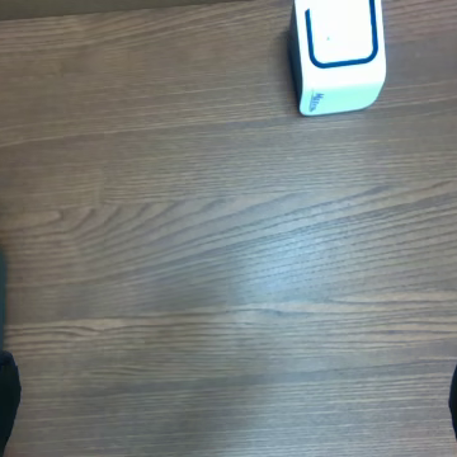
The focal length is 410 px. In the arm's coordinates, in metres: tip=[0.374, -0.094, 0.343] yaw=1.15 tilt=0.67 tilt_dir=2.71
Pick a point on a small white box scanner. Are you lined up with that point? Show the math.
Small white box scanner: at (337, 26)
Going straight down, the gripper lands at: (224, 333)
Error right in the picture ≈ 0.113 m
Error up in the picture ≈ 0.313 m
Picture right, in the arm's axes = (cos(yaw), sin(yaw)) = (cos(1.15), sin(1.15)) = (0.408, 0.913)
Picture up, in the arm's axes = (-sin(yaw), cos(yaw)) = (-0.913, 0.408)
Move = error right × picture right + error up × picture up = 0.113 × (0.408, 0.913) + 0.313 × (-0.913, 0.408) = (-0.240, 0.231) m
New position = tip + move = (0.374, -0.094) + (-0.240, 0.231) = (0.134, 0.137) m
Length of the move = √((-0.240)² + 0.231²) = 0.333 m
Lined up (within 0.02 m)? 0.333 ≥ 0.02, so no
